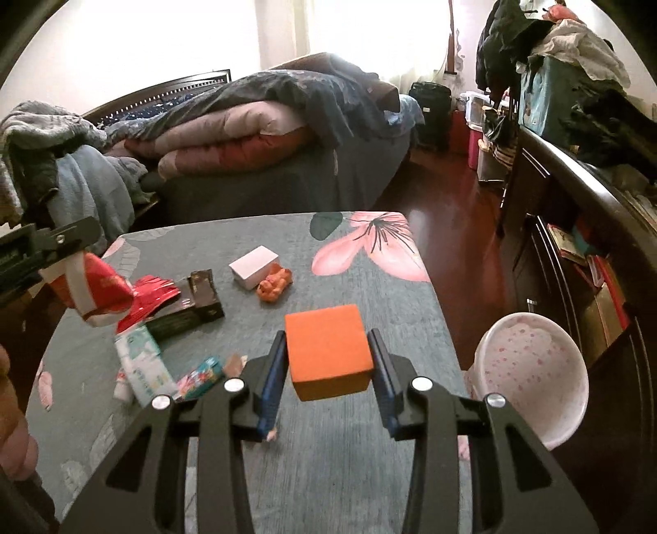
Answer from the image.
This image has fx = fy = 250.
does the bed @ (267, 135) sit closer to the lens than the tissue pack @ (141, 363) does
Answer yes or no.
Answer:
no
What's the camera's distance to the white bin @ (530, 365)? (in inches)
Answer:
around 13.1 inches
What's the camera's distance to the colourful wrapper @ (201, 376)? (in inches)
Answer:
around 7.1 inches
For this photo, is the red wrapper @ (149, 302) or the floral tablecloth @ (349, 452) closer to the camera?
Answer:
the floral tablecloth
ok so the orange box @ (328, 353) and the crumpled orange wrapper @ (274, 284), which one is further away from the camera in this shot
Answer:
the crumpled orange wrapper
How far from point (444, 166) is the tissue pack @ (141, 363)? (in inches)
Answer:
around 94.1 inches
